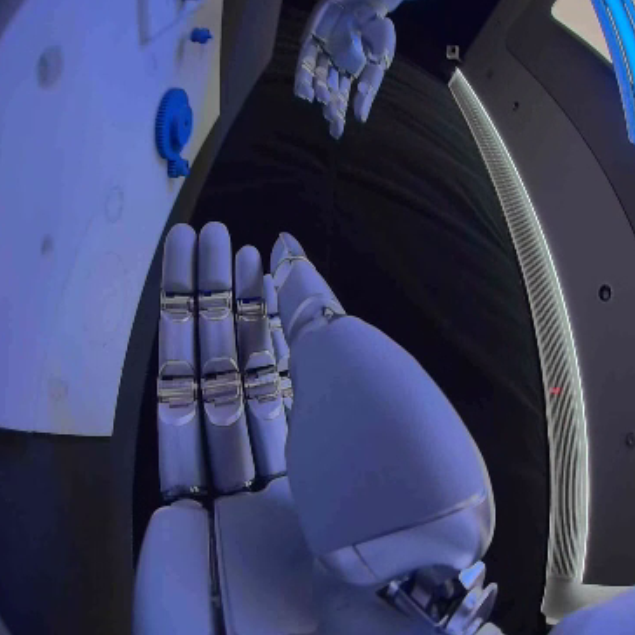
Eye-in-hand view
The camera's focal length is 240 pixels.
- Taking depth into account, what's the distance between the point at x=402, y=170 and the gear near x=173, y=133?
- 119.2 centimetres
- Kindly provide the distance between the point at x=377, y=211 and the point at x=278, y=211.
- 42.9 centimetres
- How far apart are the point at x=539, y=330 and the point at x=506, y=107 in real space, point to point?
- 167.4 centimetres
- Guess how far the point at x=377, y=211 is from the lens.
- 93.1 centimetres
- Depth order question: does the gear near x=173, y=133 come after the point at x=410, y=311 going away from the camera?
- no
